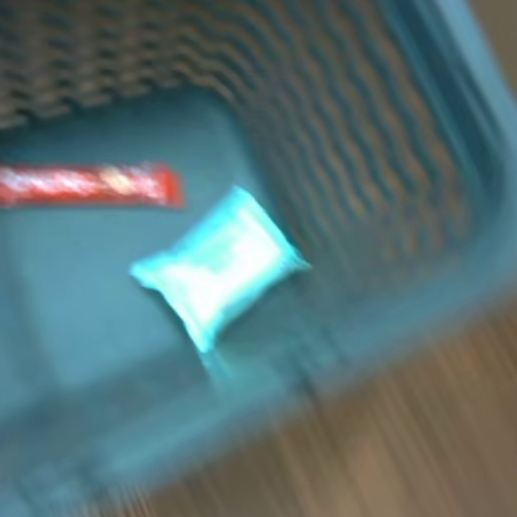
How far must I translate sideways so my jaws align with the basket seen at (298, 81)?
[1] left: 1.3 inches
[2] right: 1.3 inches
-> [2]
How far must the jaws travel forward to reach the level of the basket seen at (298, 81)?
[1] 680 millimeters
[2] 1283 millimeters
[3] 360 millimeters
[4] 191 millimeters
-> [3]
